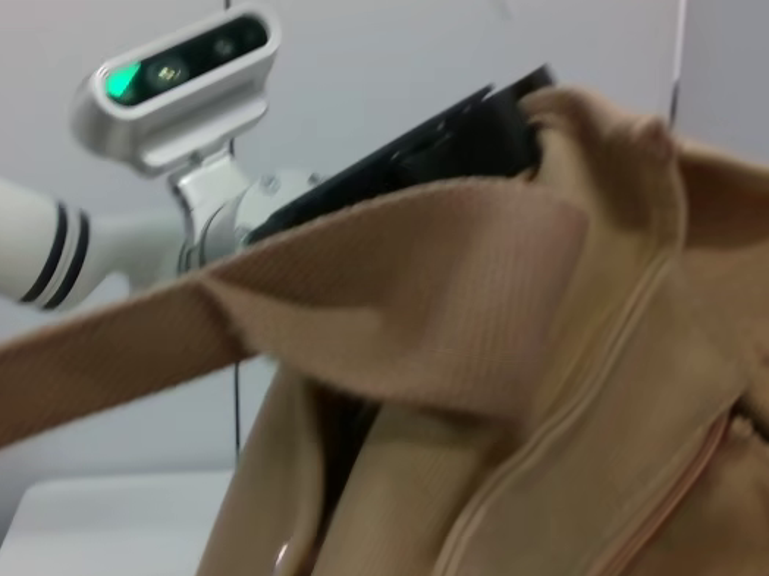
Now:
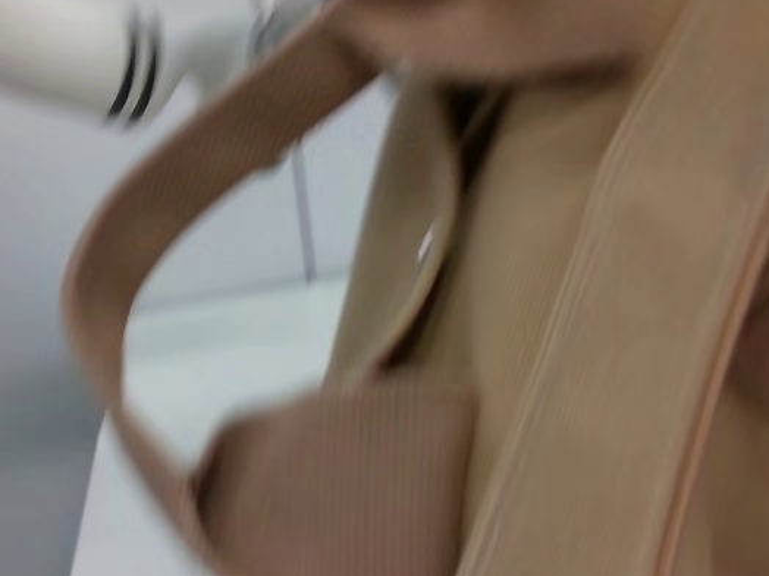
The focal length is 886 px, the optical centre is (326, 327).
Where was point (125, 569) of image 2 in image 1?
out of view
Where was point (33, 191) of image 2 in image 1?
out of view
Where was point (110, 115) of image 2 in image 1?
[12, 286]
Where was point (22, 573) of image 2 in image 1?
out of view
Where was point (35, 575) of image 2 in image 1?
out of view
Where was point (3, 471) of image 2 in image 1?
out of view
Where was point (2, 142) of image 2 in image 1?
out of view
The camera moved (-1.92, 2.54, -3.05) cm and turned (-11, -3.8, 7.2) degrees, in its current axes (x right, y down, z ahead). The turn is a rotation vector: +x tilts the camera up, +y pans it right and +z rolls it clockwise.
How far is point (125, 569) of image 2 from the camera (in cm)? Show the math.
Match in image 1: out of view, so can't triangulate
Depth by eye ≈ 55.4 cm
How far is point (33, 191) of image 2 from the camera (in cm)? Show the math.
Match in image 1: out of view, so can't triangulate
Depth by eye ≈ 79.9 cm
